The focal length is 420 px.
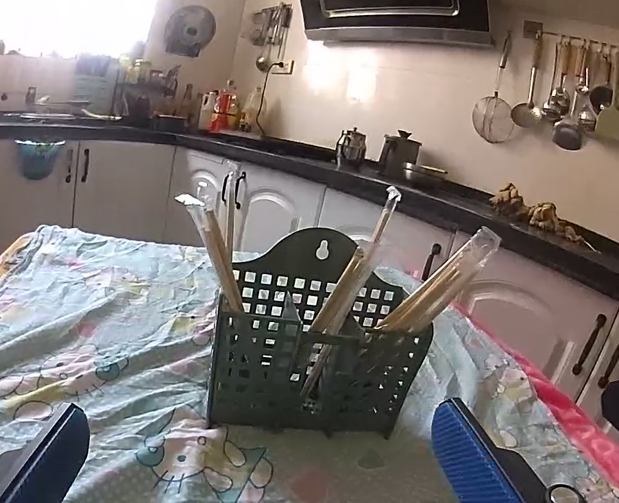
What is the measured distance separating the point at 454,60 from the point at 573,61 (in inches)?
17.86

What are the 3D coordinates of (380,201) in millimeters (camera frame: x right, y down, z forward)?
(168, -120, 990)

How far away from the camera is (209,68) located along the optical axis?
2.14m

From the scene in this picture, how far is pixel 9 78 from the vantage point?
1.46 m

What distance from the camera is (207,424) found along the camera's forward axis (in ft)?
1.04

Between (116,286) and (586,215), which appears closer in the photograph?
(116,286)

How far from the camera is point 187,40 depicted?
78.91 inches

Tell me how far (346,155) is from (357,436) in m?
1.22

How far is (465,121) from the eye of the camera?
4.529 feet

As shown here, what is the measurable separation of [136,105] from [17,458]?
2101 millimetres

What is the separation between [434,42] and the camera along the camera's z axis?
1425 millimetres

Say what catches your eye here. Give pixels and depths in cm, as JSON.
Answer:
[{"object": "cartoon-print cloth", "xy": [91, 338], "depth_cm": 39.1}, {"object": "green basket", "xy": [317, 364], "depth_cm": 32.4}]

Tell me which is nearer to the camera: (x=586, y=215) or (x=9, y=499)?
(x=9, y=499)

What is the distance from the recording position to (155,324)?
0.46 metres

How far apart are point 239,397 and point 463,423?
254 millimetres

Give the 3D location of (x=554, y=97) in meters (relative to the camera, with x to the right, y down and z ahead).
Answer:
(0.798, -0.507, 1.135)

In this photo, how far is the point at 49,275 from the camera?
1.671ft

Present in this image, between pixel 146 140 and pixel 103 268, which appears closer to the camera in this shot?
pixel 103 268
